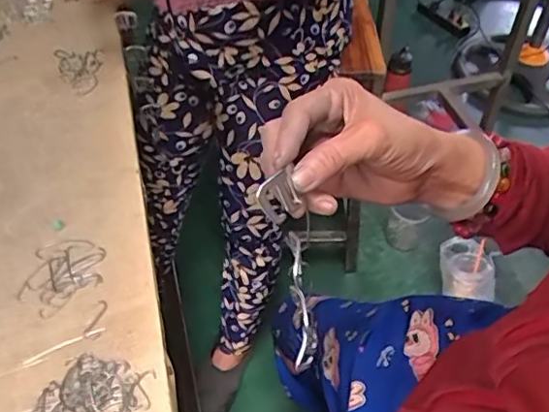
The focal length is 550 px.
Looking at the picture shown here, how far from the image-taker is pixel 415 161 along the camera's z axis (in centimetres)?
32.6

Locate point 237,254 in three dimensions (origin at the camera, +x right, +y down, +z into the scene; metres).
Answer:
(-0.074, 0.095, 1.094)

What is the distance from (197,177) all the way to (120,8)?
403 millimetres

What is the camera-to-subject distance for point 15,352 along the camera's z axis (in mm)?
455

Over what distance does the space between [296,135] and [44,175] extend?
38.3 cm

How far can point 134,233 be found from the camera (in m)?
0.534

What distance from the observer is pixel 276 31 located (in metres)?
0.884

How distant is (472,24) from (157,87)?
80.26 inches

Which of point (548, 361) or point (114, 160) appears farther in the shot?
point (114, 160)

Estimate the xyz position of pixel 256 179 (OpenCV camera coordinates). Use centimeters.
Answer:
(-3.2, -4.7, 98.2)

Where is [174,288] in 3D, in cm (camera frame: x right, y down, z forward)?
(-23.2, 19.0, 128.4)

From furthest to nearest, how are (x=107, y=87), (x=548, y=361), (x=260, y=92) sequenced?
(x=260, y=92)
(x=107, y=87)
(x=548, y=361)

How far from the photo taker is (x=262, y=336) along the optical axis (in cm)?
128.8

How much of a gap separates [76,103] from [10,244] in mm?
232

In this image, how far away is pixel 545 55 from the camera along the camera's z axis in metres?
2.145

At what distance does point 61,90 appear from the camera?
27.98 inches

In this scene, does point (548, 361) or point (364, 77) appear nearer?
point (548, 361)

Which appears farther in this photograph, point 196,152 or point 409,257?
point 409,257

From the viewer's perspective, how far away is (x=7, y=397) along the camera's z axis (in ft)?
1.401

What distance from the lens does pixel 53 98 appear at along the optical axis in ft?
2.255

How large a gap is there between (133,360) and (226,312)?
0.752 metres

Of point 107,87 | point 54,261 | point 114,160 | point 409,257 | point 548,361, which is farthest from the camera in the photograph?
point 409,257

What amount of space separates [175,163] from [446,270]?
746 mm
